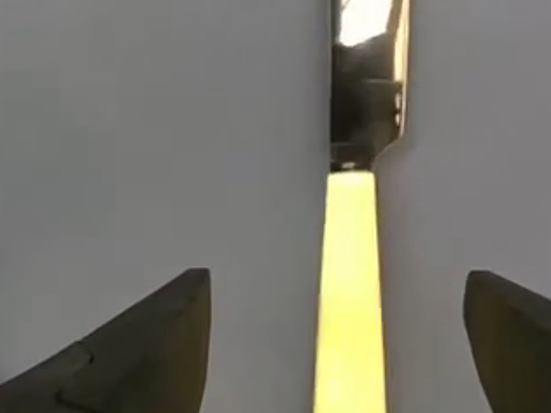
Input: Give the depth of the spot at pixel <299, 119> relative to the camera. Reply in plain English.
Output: Along the camera's viewing axis, the spot at pixel <299, 119> is 5.2 in out.
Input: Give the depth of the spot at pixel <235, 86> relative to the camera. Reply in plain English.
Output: Along the camera's viewing axis, the spot at pixel <235, 86> is 5.1 in out.
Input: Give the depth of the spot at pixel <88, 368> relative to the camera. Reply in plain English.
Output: Along the camera's viewing axis, the spot at pixel <88, 368> is 2.7 in out.
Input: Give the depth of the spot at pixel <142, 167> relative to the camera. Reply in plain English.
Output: Along the camera's viewing axis, the spot at pixel <142, 167> is 5.4 in out.
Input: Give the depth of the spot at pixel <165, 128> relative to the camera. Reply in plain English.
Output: Along the camera's viewing axis, the spot at pixel <165, 128> is 5.2 in out.
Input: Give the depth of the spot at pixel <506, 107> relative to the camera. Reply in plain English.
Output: Along the camera's viewing axis, the spot at pixel <506, 107> is 5.1 in out.
